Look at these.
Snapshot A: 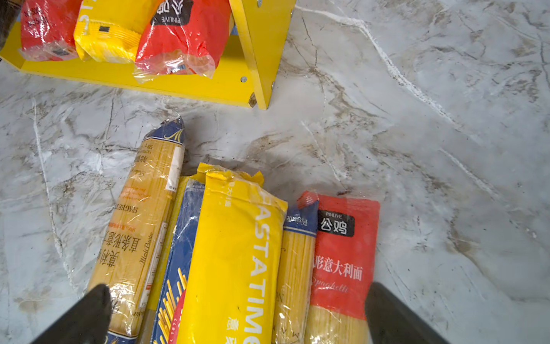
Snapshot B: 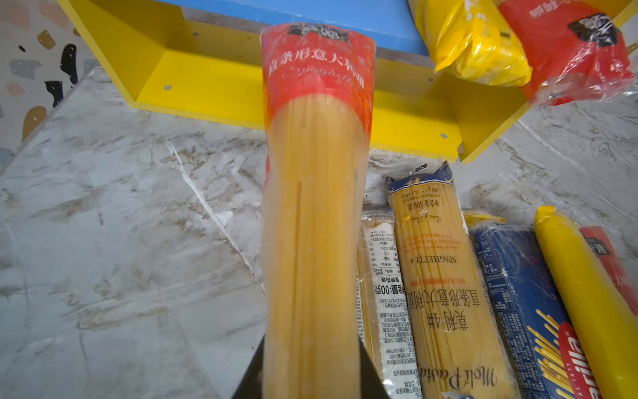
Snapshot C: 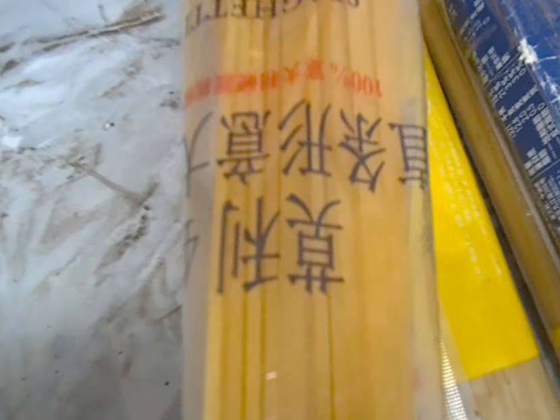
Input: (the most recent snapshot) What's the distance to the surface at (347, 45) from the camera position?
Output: 3.4 in
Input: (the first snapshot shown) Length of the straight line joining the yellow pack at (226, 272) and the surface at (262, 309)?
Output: 1.6 in
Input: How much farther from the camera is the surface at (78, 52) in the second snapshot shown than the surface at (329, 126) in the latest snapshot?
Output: 11.8 in
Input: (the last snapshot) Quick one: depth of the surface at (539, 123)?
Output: 5.2 in
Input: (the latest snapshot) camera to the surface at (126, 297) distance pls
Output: 6.7 in
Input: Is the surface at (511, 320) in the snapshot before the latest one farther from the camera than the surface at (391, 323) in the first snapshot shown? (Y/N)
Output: Y
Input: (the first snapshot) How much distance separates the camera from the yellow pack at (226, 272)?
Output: 9.1 in
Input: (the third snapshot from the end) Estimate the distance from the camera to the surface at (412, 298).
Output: 11.4 in
